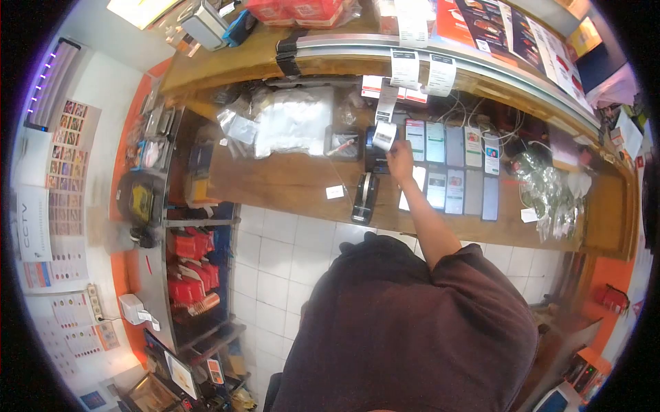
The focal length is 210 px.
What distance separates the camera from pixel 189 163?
160.9 centimetres

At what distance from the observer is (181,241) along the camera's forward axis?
1416 mm

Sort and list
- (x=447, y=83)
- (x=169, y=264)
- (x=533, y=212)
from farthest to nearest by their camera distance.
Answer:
(x=169, y=264), (x=533, y=212), (x=447, y=83)

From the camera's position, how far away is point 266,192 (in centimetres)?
81.6

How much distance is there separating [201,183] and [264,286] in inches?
42.21

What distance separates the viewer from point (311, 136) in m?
0.776

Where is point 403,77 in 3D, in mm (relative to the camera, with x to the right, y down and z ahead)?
(136, -249, 358)

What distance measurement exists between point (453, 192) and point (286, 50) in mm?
666

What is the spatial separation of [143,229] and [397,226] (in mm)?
1418

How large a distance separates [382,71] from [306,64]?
0.169 meters

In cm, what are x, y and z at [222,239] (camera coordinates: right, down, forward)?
(-97.6, 33.1, 162.1)

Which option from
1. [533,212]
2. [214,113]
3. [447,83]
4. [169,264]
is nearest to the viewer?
[447,83]

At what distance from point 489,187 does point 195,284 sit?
2105mm

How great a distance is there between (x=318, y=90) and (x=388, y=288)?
0.740m

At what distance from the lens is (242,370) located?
143.8cm

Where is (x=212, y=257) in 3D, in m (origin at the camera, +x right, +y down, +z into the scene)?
(-1.086, 0.499, 1.592)

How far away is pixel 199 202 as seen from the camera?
1.607m

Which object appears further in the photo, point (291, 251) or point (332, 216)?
point (291, 251)

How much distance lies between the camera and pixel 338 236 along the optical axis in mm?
1580

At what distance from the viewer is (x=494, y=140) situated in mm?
635

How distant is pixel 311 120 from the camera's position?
2.548ft

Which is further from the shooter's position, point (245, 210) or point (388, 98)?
point (245, 210)
